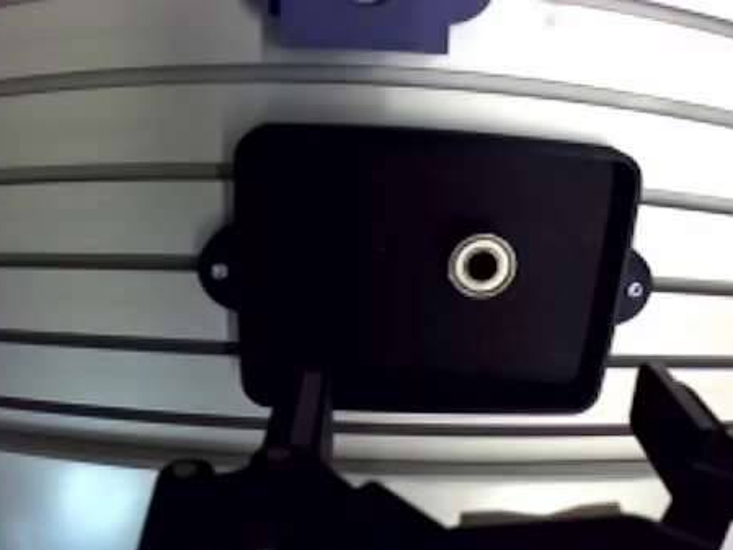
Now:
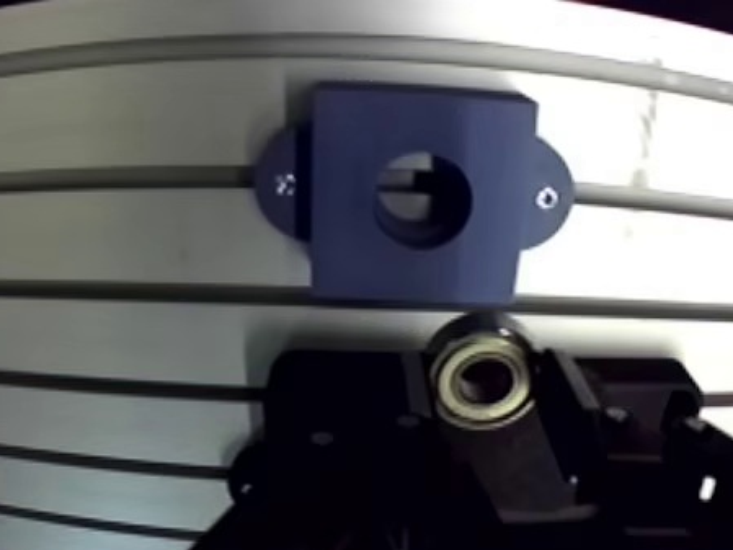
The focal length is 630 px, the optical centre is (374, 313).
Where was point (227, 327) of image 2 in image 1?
[208, 107]
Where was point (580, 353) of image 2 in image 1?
[518, 134]
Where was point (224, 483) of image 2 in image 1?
[195, 275]
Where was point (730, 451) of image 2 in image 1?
on the gripper
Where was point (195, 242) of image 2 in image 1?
[188, 29]
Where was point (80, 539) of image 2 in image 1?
[55, 363]
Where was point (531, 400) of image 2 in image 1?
moved
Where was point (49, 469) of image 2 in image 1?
[34, 277]
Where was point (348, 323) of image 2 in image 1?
[313, 99]
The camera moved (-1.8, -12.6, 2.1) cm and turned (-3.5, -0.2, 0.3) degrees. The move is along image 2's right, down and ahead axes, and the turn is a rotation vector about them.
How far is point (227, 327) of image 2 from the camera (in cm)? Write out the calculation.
Match in image 1: (208, 107)
Lens distortion: too large to triangulate
Depth ≈ 26.2 cm
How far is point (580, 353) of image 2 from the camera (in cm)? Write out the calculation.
Match in image 1: (518, 134)
Lens distortion: too large to triangulate
Depth ≈ 27.1 cm
